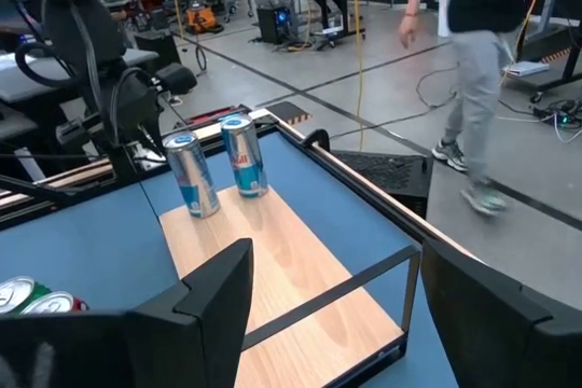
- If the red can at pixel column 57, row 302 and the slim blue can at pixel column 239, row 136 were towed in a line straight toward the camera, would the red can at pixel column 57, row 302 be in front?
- yes
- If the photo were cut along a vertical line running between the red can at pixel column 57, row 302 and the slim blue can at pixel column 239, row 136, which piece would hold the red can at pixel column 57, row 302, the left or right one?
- left
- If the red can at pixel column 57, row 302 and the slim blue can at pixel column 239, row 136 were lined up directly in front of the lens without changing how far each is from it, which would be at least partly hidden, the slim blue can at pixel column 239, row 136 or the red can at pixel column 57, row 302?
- the slim blue can
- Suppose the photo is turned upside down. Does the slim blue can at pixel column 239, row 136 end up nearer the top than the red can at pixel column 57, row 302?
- no
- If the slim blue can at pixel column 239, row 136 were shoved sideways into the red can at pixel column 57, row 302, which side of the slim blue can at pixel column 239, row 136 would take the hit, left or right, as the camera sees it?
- left
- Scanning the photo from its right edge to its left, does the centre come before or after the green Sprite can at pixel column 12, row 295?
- before
